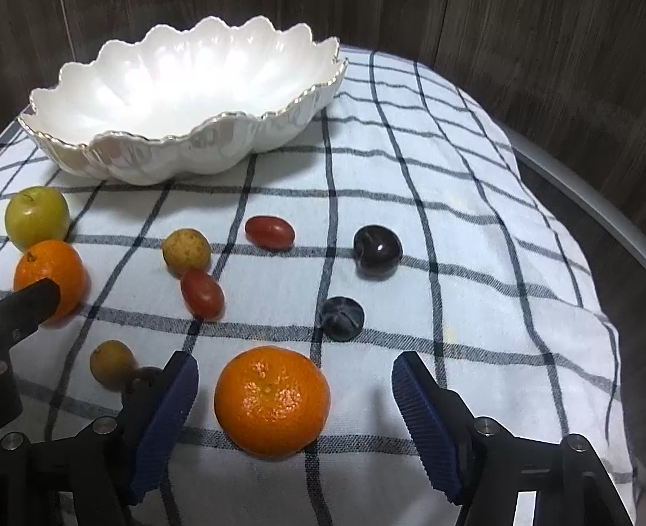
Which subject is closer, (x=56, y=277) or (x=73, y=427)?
(x=73, y=427)

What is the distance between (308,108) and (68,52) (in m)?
0.499

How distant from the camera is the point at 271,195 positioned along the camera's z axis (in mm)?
231

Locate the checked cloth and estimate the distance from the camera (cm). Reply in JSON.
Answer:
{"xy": [459, 222], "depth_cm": 22.3}

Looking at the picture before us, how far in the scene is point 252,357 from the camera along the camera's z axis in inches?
4.82

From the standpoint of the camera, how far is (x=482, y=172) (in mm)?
260

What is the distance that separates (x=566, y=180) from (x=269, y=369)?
497mm

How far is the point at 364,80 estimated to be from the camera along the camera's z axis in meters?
0.366

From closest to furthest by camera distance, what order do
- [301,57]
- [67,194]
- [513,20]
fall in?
[67,194], [301,57], [513,20]

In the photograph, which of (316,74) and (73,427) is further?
(316,74)

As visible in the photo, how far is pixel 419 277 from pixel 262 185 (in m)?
0.124

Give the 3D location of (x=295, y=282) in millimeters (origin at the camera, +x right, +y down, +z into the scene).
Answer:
(-15, 11, 187)

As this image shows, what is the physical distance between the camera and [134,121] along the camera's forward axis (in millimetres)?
279

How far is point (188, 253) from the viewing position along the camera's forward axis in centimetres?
17.0

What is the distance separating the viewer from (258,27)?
320 mm

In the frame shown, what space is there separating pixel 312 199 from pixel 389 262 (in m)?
0.078

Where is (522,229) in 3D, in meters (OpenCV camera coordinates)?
(0.144, -0.024, 0.220)

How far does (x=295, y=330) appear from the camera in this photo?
6.62 inches
